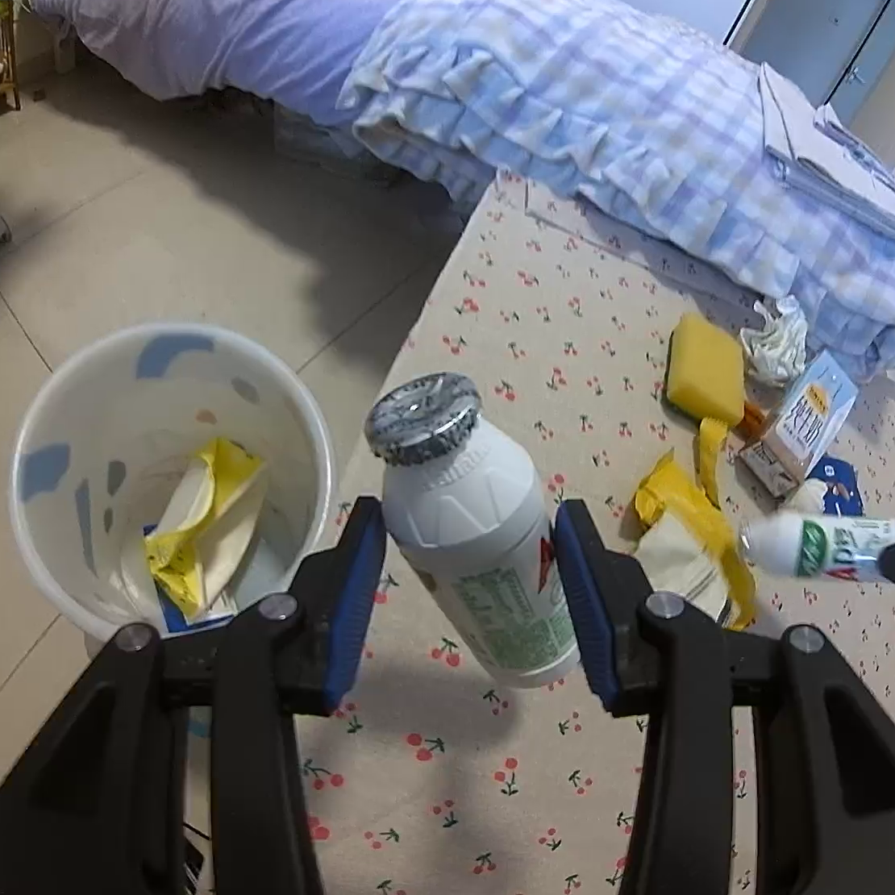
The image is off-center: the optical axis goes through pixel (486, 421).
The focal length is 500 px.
Relative to the camera, where is the white drink bottle? Axes are x right, y down, z forward; units are centimeters.
=> [-0.1, 1.8, 9.9]
Compute the position of the yellow wrapper relative to the camera in centimeters. Axis convention: x right, y down, z forward.
=> [-17.9, 8.8, 29.0]
